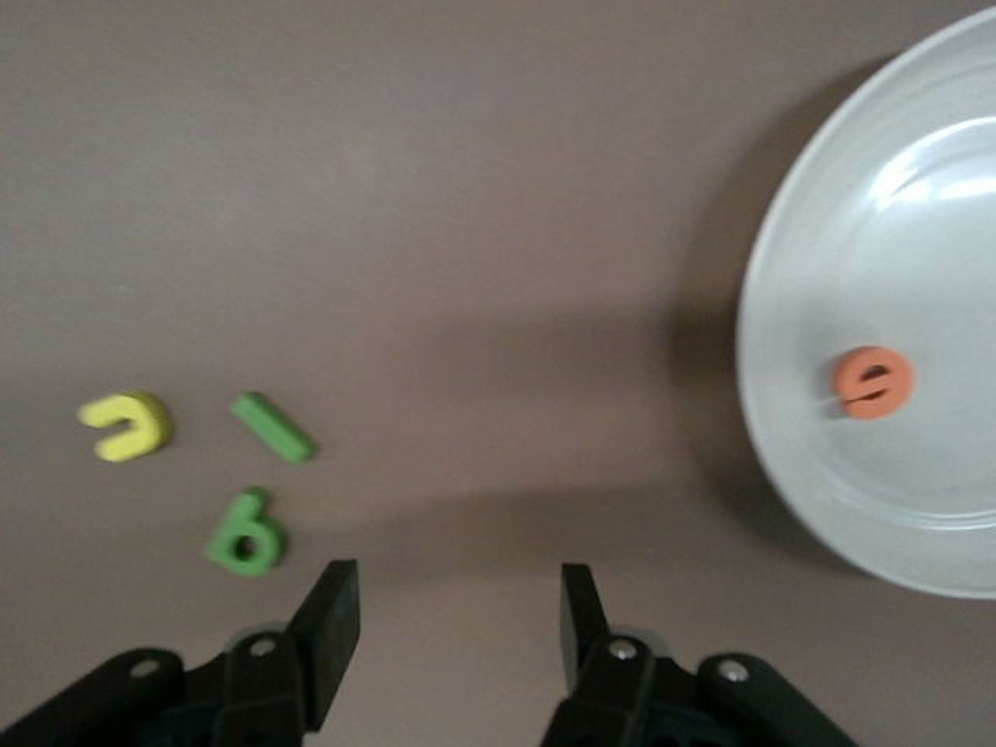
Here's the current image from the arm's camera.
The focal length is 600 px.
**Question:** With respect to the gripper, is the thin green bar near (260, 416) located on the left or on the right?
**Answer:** left

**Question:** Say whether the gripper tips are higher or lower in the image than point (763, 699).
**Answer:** higher

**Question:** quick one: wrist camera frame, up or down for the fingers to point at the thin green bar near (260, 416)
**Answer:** up

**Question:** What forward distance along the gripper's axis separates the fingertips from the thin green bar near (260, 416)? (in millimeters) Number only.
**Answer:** 64

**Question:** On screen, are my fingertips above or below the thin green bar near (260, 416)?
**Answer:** below

